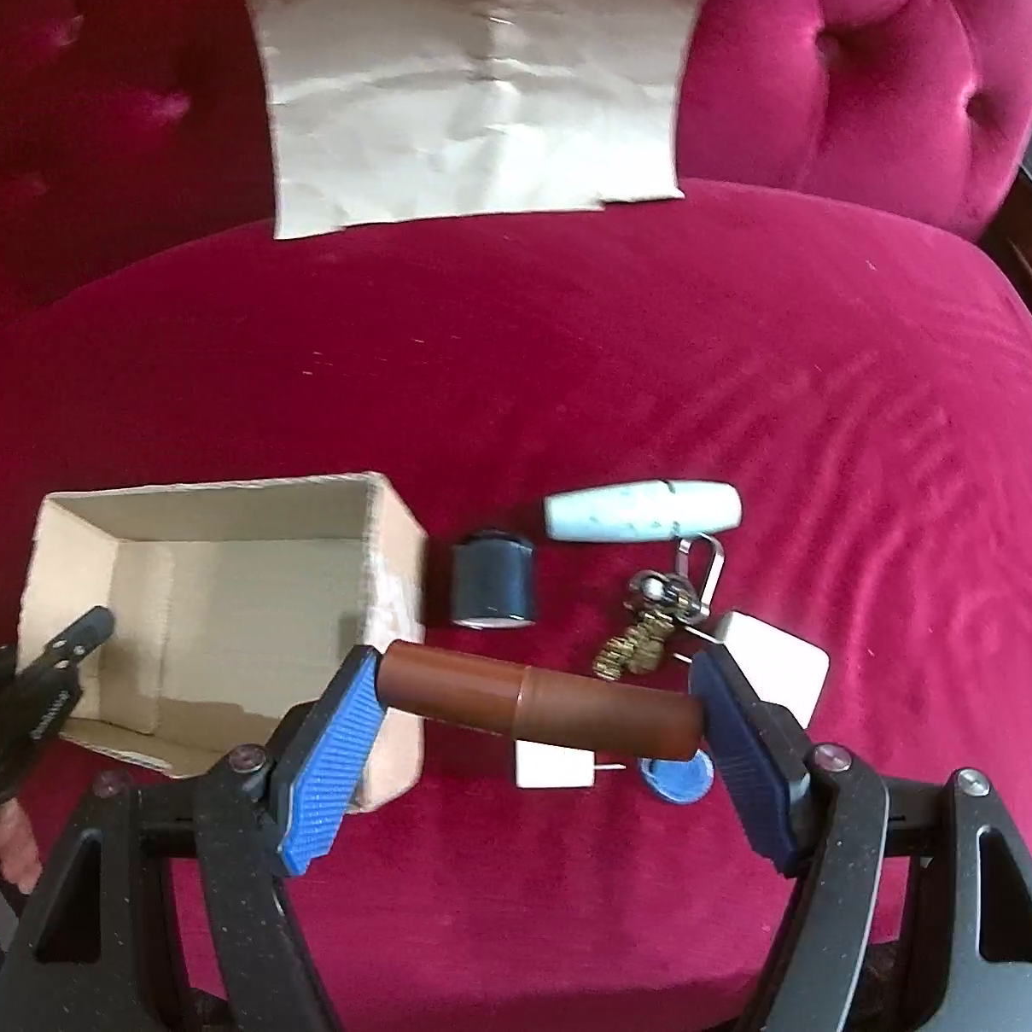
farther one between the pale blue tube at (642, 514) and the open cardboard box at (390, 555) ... pale blue tube
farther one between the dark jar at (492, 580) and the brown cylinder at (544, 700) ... dark jar
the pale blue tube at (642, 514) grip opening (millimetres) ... 26
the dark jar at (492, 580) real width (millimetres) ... 34
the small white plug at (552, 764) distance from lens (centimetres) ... 19
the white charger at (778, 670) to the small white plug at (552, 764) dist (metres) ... 0.10
